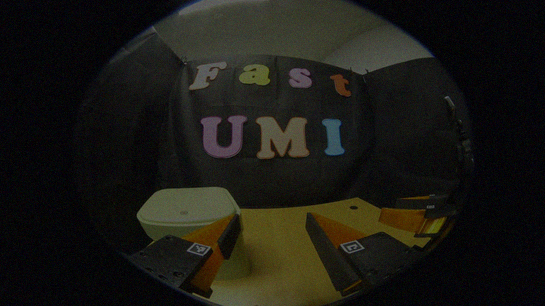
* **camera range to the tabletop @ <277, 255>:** 34 cm.
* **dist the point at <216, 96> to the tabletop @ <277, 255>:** 101 cm.
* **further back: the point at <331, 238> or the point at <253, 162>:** The point at <253, 162>.
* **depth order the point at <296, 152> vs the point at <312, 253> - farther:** The point at <296, 152>.
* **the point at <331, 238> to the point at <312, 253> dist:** 41 cm.
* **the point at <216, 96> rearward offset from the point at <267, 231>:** 27 cm.
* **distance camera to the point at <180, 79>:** 68 cm.
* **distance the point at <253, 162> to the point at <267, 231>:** 47 cm.
